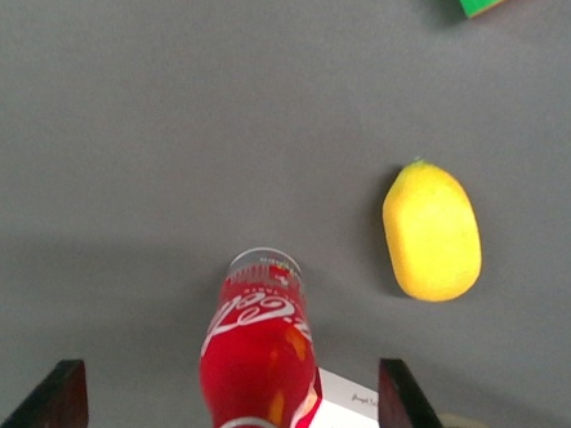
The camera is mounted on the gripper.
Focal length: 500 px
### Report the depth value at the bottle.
roughly 0.186 m

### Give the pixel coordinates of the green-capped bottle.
I don't see any green-capped bottle in this image.

